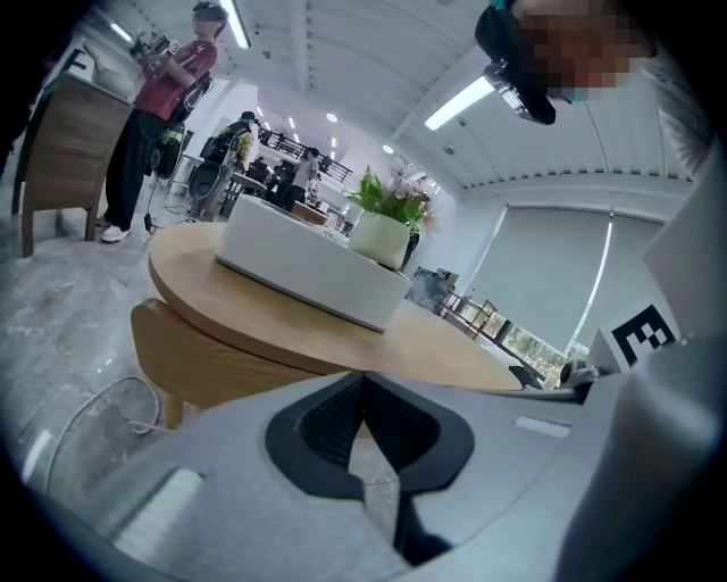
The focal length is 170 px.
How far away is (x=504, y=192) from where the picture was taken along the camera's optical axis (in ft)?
7.339

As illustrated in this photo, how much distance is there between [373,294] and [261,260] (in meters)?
0.143

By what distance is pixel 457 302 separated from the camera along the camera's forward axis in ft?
8.591

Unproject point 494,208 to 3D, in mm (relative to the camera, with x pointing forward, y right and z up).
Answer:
(2440, 2345, 1400)

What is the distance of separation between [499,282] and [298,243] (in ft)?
9.435

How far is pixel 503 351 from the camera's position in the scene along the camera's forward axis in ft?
5.733

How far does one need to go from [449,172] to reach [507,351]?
3.447 metres

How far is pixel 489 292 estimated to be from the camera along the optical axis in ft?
7.391

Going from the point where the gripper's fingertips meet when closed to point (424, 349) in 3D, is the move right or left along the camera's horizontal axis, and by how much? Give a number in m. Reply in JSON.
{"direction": "right", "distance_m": 0.097}

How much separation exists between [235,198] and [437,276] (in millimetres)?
3758

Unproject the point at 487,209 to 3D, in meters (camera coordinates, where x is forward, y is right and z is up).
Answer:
(2.575, 2.298, 1.426)

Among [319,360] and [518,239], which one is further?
[518,239]

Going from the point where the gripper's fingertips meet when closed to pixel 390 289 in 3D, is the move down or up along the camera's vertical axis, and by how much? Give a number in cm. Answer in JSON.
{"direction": "up", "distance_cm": 5.1}

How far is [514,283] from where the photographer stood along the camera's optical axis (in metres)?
1.933

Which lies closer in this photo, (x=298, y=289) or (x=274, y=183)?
(x=298, y=289)

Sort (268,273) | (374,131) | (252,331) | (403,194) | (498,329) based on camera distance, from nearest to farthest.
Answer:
(252,331) → (268,273) → (403,194) → (498,329) → (374,131)

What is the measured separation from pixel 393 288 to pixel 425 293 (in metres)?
2.487

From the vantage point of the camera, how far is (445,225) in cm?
349.1

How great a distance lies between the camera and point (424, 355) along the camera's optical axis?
0.815ft

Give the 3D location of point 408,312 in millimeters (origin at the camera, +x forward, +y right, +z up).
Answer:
(512, 140, -76)

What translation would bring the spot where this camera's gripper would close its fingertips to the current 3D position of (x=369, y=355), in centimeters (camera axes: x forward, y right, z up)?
(6.6, 0.0, -1.9)

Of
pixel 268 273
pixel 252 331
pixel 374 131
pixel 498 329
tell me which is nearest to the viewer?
pixel 252 331

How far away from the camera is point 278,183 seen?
2816 mm

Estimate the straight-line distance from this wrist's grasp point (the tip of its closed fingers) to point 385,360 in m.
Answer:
0.078

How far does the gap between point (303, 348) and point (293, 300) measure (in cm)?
8.2

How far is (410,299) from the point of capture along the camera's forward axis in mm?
2717

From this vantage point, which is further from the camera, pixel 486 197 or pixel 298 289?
pixel 486 197
